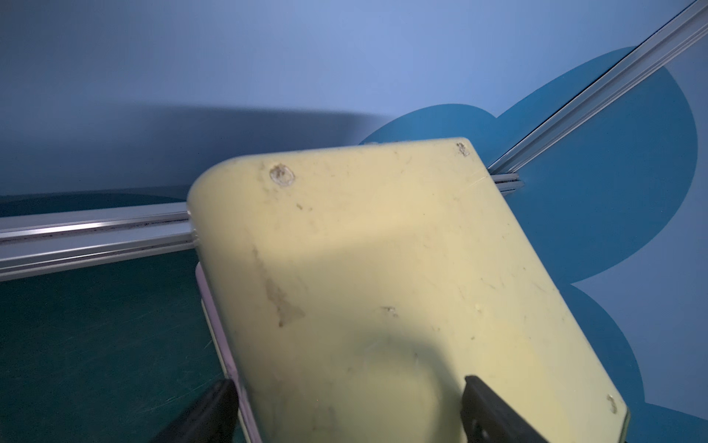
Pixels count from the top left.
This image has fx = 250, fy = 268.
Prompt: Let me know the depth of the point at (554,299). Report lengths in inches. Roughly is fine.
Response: Roughly 6 inches.

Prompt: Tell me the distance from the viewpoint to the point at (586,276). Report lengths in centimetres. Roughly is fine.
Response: 50 centimetres, roughly.

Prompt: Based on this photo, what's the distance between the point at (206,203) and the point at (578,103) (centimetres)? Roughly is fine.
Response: roughly 61 centimetres

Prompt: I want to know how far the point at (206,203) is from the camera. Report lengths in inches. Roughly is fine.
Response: Approximately 3 inches.

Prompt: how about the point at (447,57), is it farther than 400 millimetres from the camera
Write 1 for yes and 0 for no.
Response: 0

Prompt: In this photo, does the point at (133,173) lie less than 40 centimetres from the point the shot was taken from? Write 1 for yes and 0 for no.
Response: 1

